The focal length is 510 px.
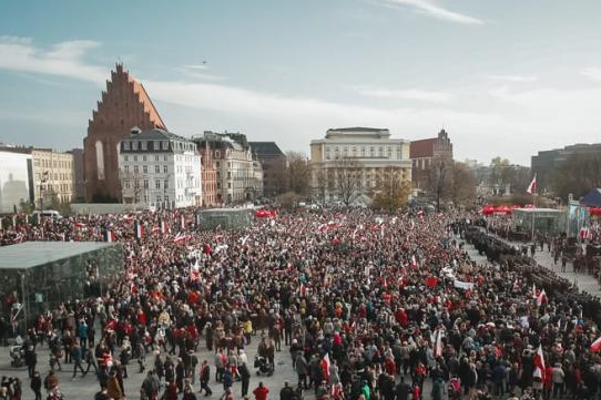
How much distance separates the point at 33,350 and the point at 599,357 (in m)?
15.2

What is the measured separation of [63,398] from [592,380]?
1310cm

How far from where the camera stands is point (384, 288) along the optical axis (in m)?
21.6

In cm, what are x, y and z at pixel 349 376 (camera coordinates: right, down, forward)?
(120, 443, 1290)

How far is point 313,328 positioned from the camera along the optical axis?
1622 cm

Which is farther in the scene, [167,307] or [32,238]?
[32,238]

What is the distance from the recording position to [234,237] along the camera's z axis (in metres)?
39.5

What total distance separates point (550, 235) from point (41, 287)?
43165mm

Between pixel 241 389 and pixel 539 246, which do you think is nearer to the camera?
pixel 241 389

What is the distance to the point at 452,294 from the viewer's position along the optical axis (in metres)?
21.1

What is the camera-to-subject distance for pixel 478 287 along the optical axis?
22.7 m

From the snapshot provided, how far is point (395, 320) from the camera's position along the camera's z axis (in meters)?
17.8

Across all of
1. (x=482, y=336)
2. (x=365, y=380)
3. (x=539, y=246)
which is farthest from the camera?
(x=539, y=246)

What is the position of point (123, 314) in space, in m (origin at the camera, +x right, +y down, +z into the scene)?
(-6.44, 4.17, 17.86)

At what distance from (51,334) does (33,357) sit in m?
2.70

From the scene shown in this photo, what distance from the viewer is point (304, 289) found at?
846 inches

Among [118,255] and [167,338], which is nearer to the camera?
[167,338]

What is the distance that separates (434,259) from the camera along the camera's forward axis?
29547 millimetres

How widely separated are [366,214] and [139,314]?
48.5 meters

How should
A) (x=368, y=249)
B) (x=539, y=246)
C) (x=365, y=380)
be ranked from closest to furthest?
1. (x=365, y=380)
2. (x=368, y=249)
3. (x=539, y=246)

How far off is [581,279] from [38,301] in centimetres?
2960

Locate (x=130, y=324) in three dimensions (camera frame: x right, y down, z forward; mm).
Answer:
(-5803, 4241, 16730)

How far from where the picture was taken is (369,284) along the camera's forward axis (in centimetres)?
2257
